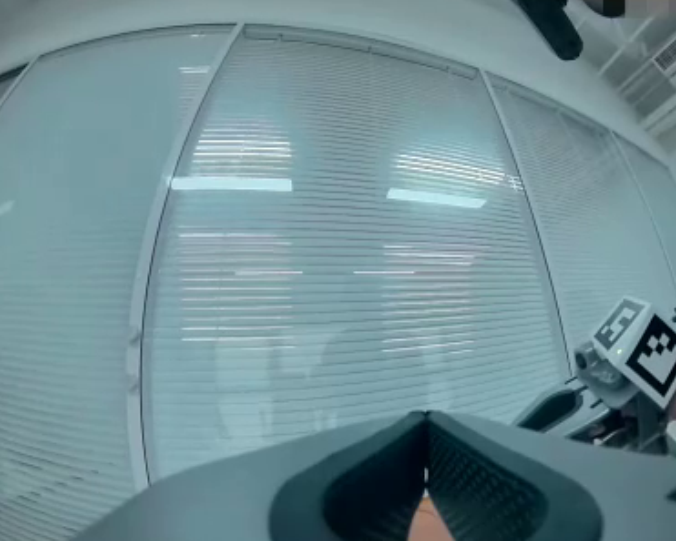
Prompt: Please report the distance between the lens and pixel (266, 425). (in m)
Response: That's 0.552 m.

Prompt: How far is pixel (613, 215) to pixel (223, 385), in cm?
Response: Around 163.6 cm.

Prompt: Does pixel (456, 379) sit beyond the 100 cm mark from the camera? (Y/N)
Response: N

